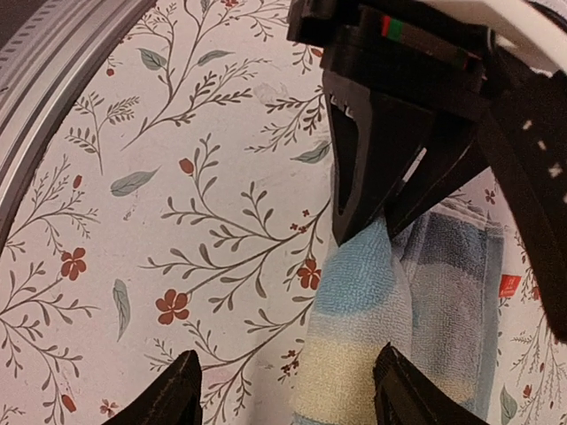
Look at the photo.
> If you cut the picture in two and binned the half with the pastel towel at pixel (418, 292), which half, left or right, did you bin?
right
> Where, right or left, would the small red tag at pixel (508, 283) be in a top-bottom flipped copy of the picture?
right
